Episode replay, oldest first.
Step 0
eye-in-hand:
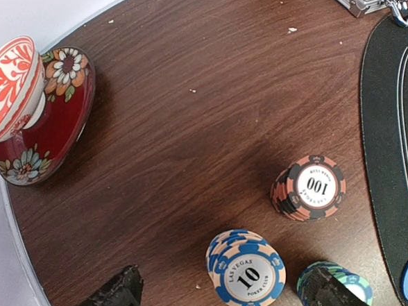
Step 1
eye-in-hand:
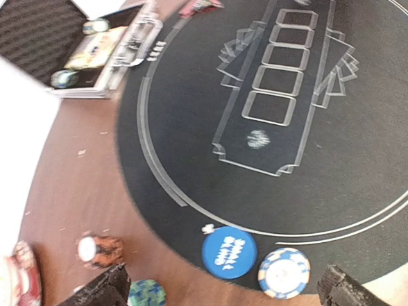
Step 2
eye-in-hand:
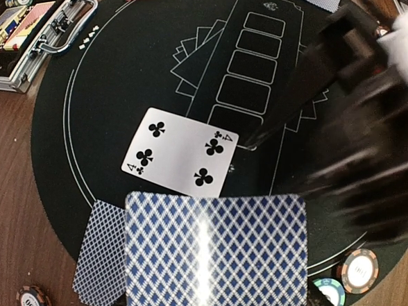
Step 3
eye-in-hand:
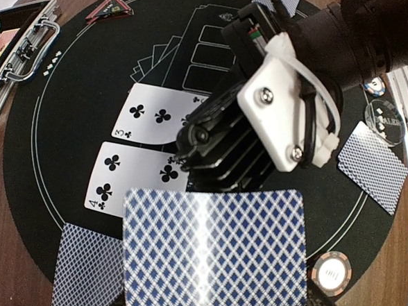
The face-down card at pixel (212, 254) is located 3.7 cm from the end effector's fingertips.
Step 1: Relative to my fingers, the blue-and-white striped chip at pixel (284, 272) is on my right.
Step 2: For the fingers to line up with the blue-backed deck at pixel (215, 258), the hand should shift 0.3 cm to the left.
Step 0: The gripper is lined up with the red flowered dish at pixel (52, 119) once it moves 17.5 cm to the left and 4.5 cm up.
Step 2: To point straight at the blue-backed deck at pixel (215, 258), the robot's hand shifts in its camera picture up.
